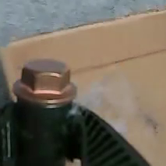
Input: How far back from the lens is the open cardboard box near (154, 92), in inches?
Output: 10.2 in.
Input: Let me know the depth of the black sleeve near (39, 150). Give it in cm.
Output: 11.6 cm.
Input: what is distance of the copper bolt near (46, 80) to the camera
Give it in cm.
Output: 11.1 cm.
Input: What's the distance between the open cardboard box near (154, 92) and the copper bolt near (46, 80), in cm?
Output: 16.0 cm.
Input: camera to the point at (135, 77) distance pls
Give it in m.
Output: 0.266 m.
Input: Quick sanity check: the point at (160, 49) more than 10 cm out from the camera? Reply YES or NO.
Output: YES.
